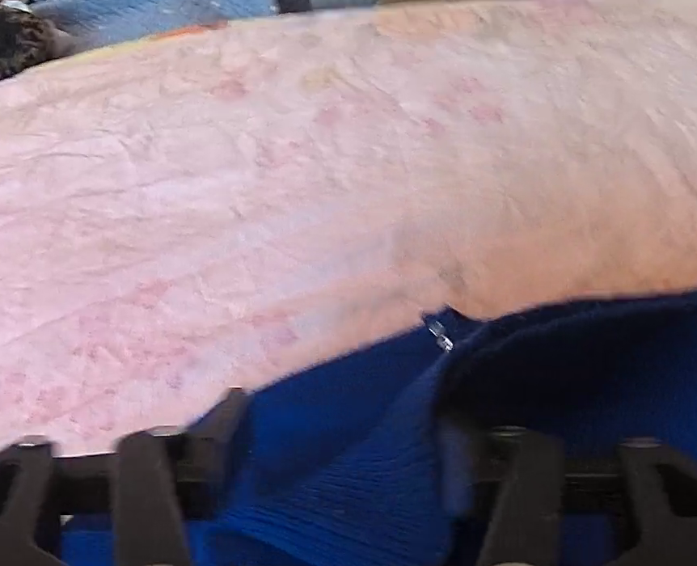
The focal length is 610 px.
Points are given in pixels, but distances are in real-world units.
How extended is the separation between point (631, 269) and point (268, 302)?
0.167 meters

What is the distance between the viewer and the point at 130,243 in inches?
12.11

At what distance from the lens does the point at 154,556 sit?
64mm

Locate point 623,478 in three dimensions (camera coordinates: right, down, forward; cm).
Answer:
(4.1, 3.0, 8.2)

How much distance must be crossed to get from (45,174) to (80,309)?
0.154m

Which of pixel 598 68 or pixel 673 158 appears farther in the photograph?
pixel 598 68

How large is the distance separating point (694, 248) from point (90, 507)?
282 millimetres

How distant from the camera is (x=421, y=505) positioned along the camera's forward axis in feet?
0.444

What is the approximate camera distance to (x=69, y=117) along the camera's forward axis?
43.3cm

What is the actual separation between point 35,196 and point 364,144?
0.704 feet

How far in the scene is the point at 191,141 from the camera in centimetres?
38.3

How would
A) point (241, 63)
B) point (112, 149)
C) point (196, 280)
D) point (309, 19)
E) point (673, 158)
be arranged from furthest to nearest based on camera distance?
point (309, 19) → point (241, 63) → point (112, 149) → point (673, 158) → point (196, 280)

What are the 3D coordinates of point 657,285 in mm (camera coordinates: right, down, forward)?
(141, 2, 251)

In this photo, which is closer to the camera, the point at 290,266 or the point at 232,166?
the point at 290,266

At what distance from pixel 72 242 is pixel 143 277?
0.064 metres

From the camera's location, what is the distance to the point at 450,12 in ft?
1.723

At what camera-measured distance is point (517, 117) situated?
369mm

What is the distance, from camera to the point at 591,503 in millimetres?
83

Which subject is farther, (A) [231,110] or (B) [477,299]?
(A) [231,110]

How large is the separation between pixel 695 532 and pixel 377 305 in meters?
0.200

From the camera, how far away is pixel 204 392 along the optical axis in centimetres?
23.3

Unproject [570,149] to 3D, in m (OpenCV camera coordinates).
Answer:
(0.131, -0.077, 0.335)

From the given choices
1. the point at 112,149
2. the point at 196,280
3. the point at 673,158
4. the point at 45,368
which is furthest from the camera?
the point at 112,149
